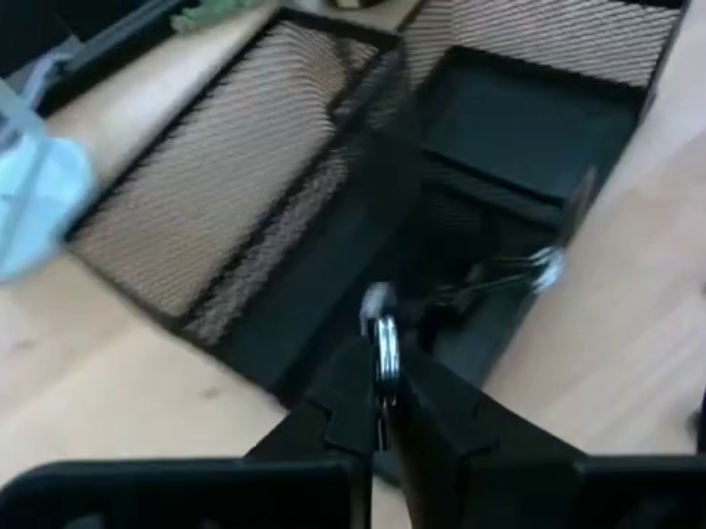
The spot at <528, 410> or the spot at <9, 127>: which one is farther away from the camera? spot at <9, 127>
The spot at <77, 293> or the spot at <509, 313>: which one is farther away from the camera? spot at <77, 293>
The spot at <237, 49> or the spot at <540, 344>: which one is farther away from the camera? spot at <540, 344>
Under 40 cm from the camera, the spot at <31, 238>? Reply YES or NO. YES
